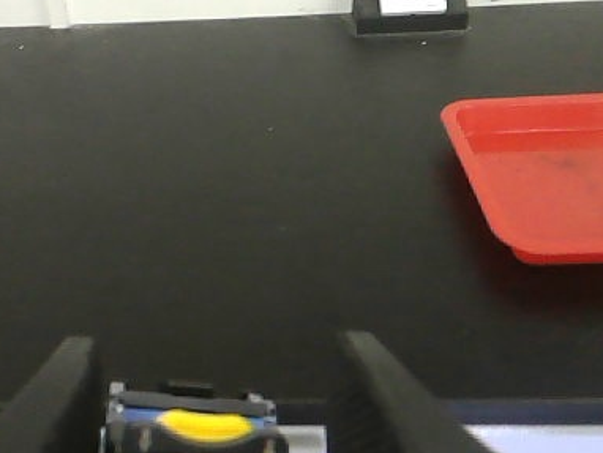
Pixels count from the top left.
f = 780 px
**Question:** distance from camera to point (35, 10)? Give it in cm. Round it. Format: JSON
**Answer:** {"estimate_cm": 111}

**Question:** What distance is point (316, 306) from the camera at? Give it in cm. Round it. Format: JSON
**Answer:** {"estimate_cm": 61}

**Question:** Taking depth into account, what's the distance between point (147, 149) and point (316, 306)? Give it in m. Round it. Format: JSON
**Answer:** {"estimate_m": 0.30}

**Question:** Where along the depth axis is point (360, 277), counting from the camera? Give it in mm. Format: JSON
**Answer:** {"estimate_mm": 641}

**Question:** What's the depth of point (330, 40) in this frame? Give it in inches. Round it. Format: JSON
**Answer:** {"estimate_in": 42}

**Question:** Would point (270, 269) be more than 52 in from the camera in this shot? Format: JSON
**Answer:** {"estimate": false}

